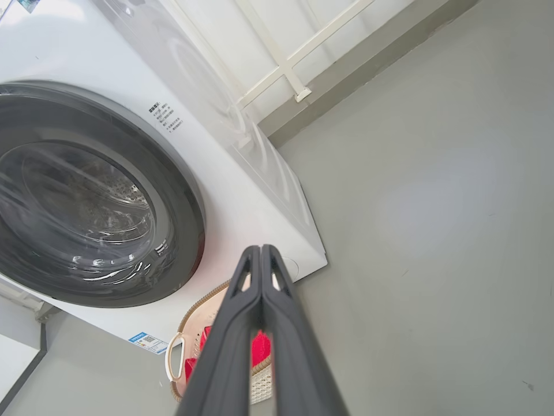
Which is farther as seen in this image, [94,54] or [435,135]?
[435,135]

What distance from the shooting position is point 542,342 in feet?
1.278

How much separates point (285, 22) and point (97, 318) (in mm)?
1356

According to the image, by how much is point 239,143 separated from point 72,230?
0.419 m

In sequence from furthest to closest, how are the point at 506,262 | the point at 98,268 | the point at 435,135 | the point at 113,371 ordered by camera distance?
the point at 113,371
the point at 435,135
the point at 98,268
the point at 506,262

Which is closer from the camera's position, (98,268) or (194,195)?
(194,195)

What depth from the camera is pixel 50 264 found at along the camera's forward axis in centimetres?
57.1

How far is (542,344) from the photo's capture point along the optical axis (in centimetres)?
38.8

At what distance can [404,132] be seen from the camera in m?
0.889

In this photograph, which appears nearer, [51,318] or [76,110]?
[76,110]

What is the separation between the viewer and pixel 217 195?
531 millimetres

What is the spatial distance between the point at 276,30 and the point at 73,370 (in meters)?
1.810

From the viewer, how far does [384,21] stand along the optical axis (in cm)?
138.0

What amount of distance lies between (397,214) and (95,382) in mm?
1237

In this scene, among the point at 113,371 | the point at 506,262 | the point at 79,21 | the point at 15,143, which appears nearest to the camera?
the point at 79,21

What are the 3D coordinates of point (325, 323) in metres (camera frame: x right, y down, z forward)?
(0.103, 0.250, 0.602)

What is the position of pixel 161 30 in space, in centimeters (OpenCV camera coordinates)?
(-22.7, -34.6, 55.8)

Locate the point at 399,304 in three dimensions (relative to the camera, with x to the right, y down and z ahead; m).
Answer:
(0.231, 0.183, 0.543)

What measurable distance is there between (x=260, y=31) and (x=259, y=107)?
344 mm

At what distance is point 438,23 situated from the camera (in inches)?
45.58

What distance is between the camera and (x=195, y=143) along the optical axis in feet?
1.554

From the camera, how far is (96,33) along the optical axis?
0.375 meters

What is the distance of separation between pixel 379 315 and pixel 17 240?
0.753 metres
